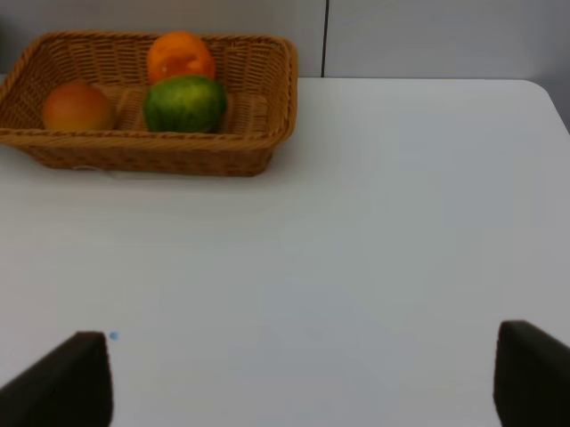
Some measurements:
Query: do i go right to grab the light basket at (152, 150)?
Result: No.
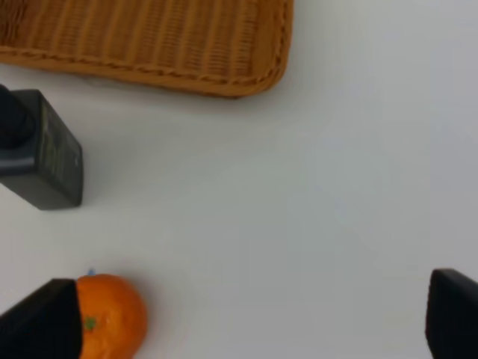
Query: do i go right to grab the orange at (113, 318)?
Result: No.
